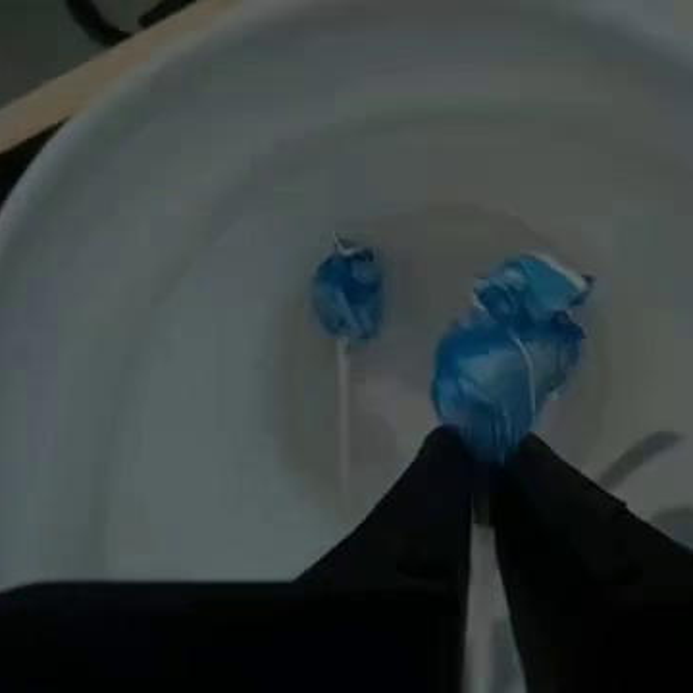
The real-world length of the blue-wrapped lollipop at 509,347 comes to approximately 3 cm.
